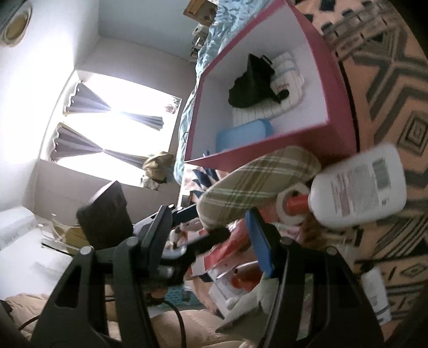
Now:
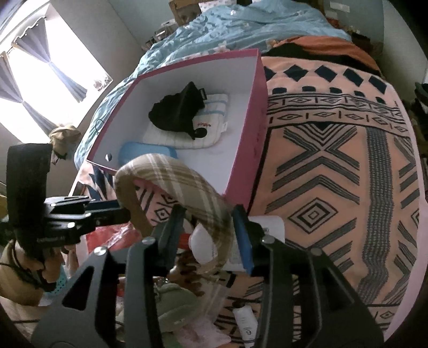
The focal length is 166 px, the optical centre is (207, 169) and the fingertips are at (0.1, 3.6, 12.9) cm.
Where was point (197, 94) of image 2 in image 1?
[262, 62]
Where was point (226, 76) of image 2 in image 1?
[276, 35]
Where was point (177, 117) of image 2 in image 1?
[255, 88]
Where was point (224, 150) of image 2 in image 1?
[311, 100]
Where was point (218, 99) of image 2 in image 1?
[283, 59]
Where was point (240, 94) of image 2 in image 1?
[299, 46]
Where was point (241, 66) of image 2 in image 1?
[281, 20]
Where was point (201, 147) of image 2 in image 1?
[290, 108]
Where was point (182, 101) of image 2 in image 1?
[251, 73]
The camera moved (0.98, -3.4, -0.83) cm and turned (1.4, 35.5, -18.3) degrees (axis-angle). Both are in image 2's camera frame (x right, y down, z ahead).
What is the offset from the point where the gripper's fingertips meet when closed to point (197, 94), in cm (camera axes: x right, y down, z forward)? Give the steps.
Same point in image 1: (262, 62)
Lens distortion: too large to triangulate
Depth by eye ≈ 28.2 cm
Right of the camera ≈ -1.8 cm
Down from the camera ≈ -13.7 cm
From the fingertips = (right, down, depth) − fingertips = (-1.8, -13.7, 28.2) − (0.1, 3.6, 12.9) = (-1.9, -17.3, 15.3) cm
Would closing now pinch that exact spot? no
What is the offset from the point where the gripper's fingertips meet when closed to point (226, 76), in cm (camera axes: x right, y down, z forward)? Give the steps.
Same point in image 1: (276, 35)
Lens distortion: too large to triangulate
Depth by eye ≈ 26.6 cm
Right of the camera ≈ 3.4 cm
Down from the camera ≈ -16.9 cm
From the fingertips = (right, down, depth) − fingertips = (3.4, -16.9, 26.6) − (0.1, 3.6, 12.9) = (3.3, -20.5, 13.7) cm
Would closing now pinch that exact spot? no
